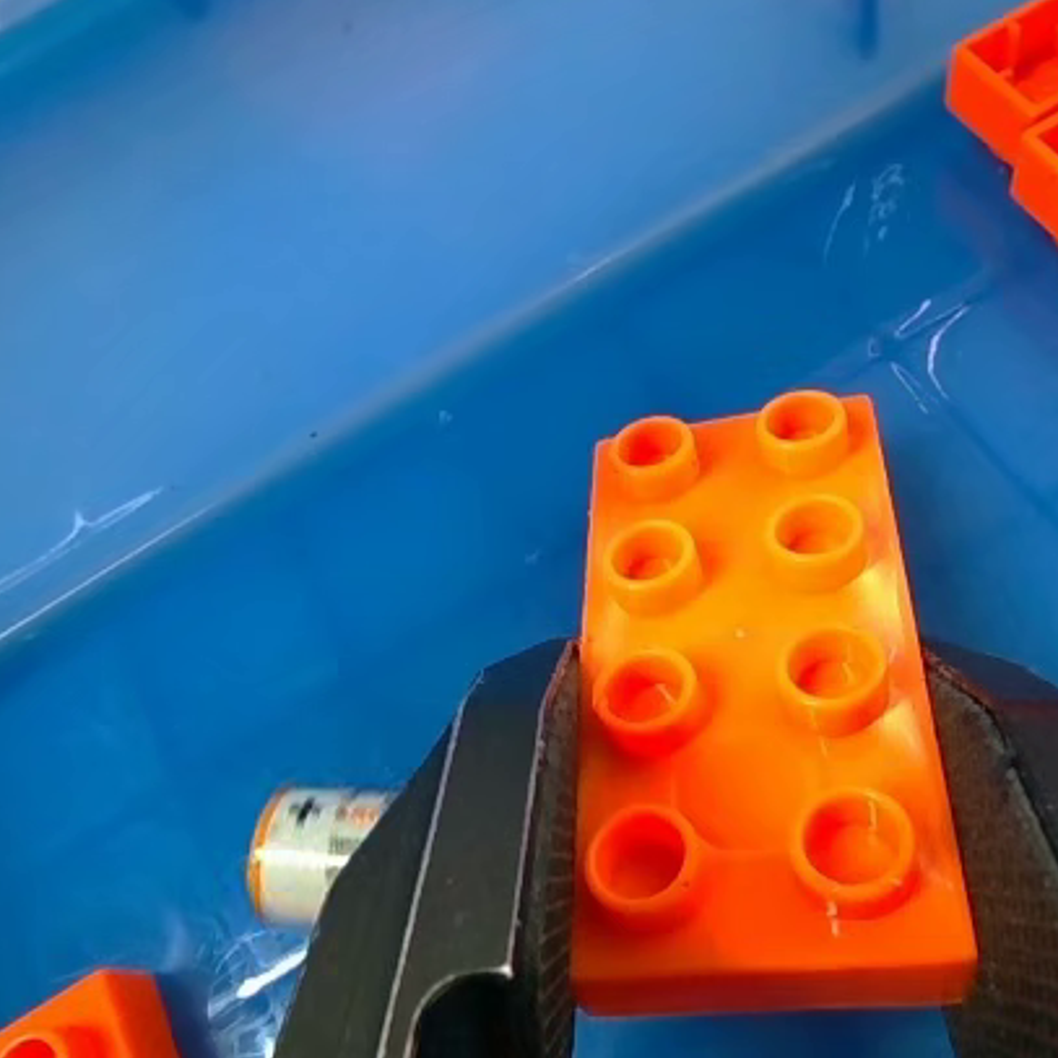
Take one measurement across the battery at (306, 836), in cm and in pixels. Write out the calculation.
Actual span ≈ 1.6 cm
Opposite edges: (258, 913), (337, 788)
Span in the image = √((337 - 258)² + (913 - 788)²) = 148 px
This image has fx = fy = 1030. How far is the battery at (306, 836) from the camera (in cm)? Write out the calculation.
Depth = focal length × actual span / span in the image = 1030 × 1.6 / 148 = 11.1 cm
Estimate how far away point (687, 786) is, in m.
0.086
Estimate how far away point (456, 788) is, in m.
0.074
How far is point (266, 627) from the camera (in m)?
0.130
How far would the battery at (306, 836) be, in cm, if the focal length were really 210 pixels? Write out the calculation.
Depth = focal length × actual span / span in the image = 210 × 1.6 / 148 = 2.3 cm
